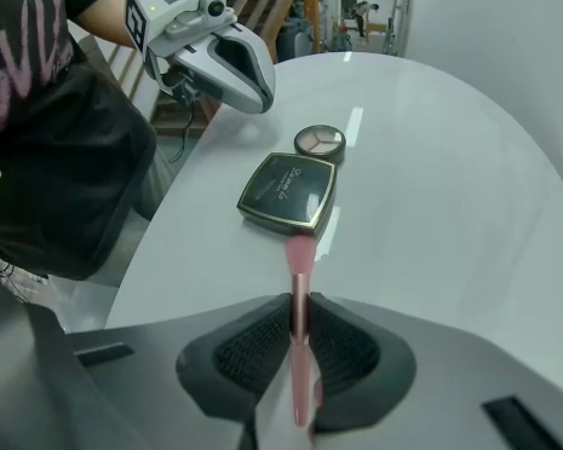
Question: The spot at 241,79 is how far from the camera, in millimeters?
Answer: 141mm

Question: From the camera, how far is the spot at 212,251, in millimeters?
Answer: 146mm

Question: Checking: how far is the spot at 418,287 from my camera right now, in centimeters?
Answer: 10cm

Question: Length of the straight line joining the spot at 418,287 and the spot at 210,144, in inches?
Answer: 10in

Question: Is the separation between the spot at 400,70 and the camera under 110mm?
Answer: No

